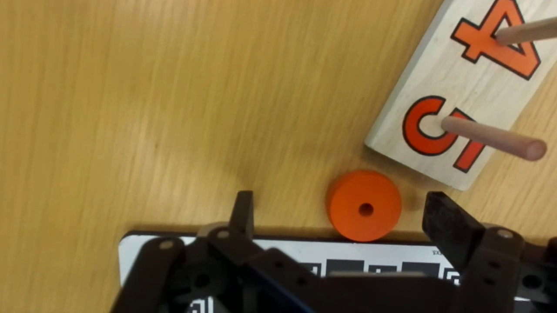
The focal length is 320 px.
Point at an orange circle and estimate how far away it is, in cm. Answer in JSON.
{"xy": [358, 195], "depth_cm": 15.5}
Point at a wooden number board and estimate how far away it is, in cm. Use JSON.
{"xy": [461, 95], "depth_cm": 14.0}
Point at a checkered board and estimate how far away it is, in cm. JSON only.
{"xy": [300, 248], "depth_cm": 16.8}
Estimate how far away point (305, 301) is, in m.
0.077
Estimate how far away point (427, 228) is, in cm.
15.7
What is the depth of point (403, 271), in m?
0.170
